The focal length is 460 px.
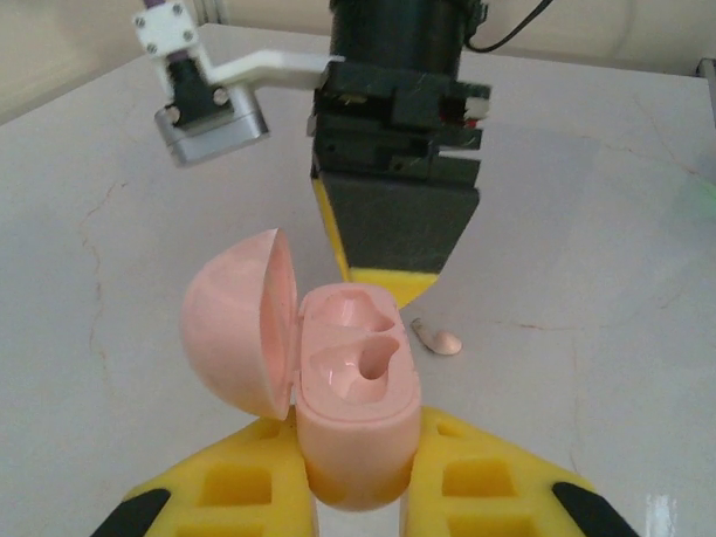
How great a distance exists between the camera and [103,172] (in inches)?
16.80

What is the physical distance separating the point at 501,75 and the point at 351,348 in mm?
553

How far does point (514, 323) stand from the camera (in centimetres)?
28.2

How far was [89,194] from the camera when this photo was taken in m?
0.401

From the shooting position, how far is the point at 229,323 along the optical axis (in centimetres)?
6.5

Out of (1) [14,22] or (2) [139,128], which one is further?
(1) [14,22]

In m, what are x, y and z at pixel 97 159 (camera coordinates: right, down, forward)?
(-0.255, -0.106, 0.443)

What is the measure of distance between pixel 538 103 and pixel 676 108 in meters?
0.136

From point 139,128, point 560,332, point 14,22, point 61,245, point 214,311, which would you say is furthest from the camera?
point 14,22

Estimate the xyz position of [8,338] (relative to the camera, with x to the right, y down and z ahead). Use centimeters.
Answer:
(-22.2, 4.5, 28.9)

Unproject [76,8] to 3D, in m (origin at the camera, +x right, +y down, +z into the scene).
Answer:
(-0.364, -0.336, 0.582)

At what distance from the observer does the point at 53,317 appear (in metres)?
0.300

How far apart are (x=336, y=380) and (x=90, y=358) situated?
25.6 centimetres

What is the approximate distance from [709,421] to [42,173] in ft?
1.782

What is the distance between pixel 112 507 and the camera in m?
0.214

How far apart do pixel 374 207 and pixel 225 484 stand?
4.60 inches

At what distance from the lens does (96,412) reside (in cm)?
25.0

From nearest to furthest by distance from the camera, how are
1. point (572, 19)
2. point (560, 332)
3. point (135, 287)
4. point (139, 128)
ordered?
1. point (560, 332)
2. point (135, 287)
3. point (139, 128)
4. point (572, 19)

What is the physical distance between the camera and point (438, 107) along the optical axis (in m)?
0.159

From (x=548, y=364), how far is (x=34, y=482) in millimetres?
274

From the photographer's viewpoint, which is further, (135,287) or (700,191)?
(700,191)

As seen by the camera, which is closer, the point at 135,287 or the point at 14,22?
the point at 135,287

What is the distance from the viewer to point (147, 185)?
0.408 meters
